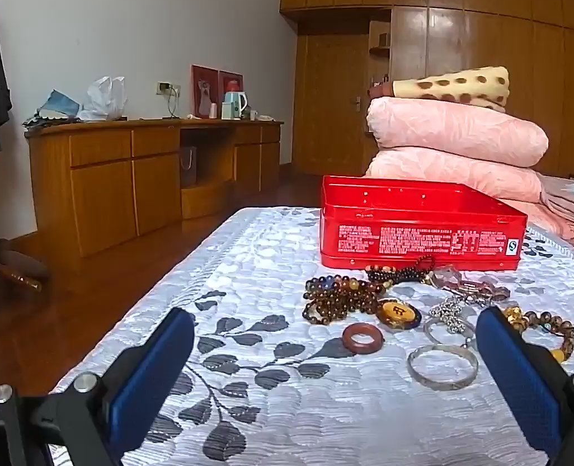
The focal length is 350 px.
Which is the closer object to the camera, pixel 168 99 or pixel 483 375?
pixel 483 375

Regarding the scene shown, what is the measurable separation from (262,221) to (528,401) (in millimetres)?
489

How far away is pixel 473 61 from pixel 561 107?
1.092m

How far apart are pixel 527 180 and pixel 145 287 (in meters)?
1.502

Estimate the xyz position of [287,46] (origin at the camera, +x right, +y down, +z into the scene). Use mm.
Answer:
(-58, -2344, 3914)

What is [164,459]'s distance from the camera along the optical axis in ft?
0.440

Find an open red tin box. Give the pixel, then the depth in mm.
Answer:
[420,227], 346 mm

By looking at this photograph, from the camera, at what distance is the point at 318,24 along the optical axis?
3.914 metres

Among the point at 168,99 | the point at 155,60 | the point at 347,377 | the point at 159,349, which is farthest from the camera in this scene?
the point at 168,99

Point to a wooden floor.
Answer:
(26, 346)

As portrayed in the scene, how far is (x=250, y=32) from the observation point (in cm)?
312.9

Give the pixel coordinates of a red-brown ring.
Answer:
[361, 338]

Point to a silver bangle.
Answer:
(442,367)

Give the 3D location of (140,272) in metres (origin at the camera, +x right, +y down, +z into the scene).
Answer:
(-0.660, 0.177, 1.436)

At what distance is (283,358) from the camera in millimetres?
221

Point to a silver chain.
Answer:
[447,316]

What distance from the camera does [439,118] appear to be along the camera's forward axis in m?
1.024

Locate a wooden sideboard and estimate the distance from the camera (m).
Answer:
(139,174), 1.673 m

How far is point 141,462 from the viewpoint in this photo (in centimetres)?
13.0

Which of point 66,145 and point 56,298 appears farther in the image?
point 66,145

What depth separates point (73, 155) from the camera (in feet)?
4.230

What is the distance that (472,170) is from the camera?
1024mm

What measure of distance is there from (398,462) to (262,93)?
3844 mm
